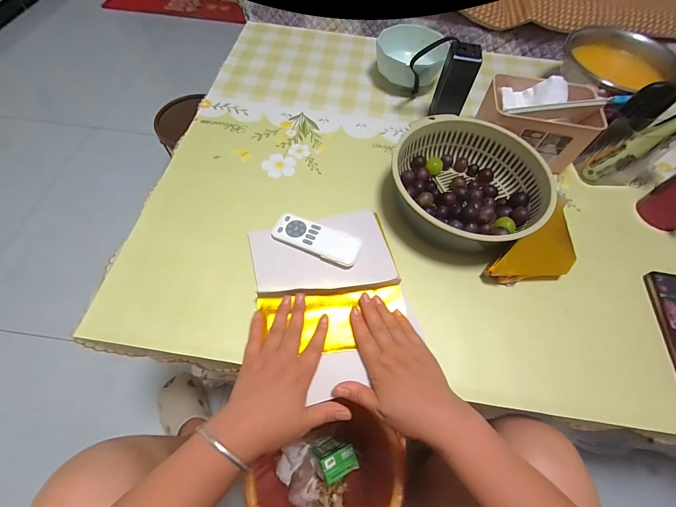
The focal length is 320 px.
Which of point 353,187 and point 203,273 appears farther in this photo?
point 353,187

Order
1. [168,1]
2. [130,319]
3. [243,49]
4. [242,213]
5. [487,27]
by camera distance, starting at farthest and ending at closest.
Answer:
1. [168,1]
2. [487,27]
3. [243,49]
4. [242,213]
5. [130,319]

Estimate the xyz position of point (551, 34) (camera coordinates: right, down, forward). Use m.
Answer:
(0.709, -0.728, 1.062)

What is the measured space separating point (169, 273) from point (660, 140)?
2.385 feet

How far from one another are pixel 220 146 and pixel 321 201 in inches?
8.25

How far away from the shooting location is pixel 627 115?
0.485 m

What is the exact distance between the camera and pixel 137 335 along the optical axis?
389mm

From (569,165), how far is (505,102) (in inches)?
6.72

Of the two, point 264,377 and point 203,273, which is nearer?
point 264,377

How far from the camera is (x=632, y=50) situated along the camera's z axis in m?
0.614

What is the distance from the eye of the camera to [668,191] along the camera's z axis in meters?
0.492

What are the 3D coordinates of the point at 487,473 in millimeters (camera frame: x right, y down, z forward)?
(137, 202, 294)

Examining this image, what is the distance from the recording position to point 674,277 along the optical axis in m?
0.445

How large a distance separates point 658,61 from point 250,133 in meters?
0.781

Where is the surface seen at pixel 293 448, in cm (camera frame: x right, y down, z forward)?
(-8.8, 38.4, 63.0)

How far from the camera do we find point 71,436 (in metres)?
0.936

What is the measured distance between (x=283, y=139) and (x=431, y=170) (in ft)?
0.873

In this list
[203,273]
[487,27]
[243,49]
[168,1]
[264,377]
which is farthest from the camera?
[168,1]

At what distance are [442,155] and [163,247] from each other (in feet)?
1.508

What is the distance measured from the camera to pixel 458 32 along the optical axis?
1.066 m

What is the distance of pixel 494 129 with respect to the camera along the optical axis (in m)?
0.505

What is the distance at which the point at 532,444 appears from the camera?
14.81 inches

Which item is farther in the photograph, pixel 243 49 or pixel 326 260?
pixel 243 49
